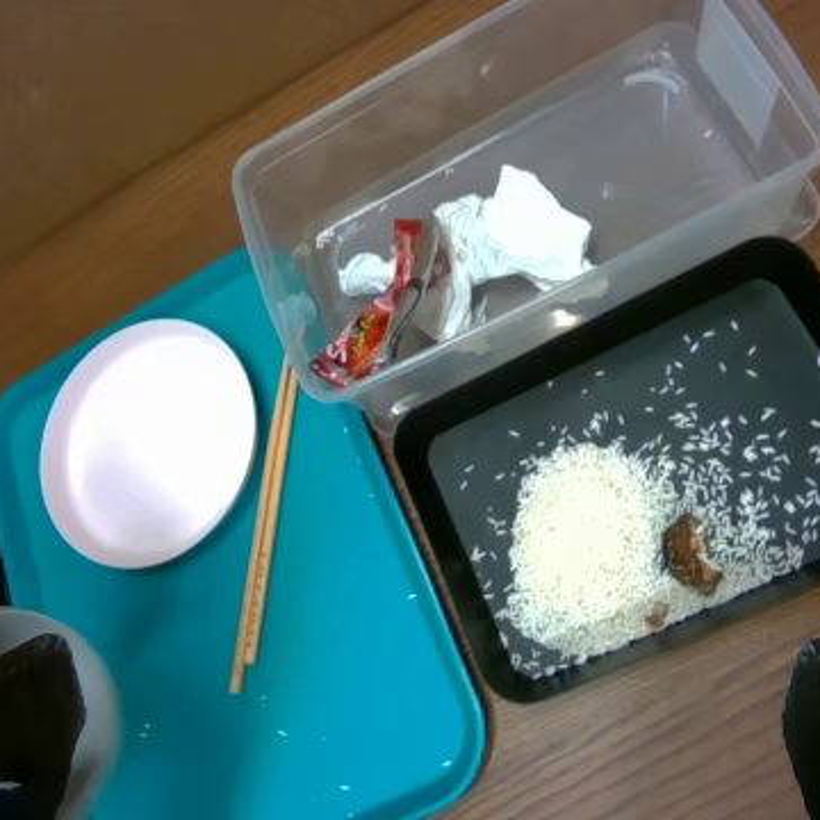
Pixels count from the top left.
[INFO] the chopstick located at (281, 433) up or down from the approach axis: down
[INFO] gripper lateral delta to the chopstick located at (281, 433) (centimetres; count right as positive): -10.8
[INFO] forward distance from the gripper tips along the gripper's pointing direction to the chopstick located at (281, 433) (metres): 0.401
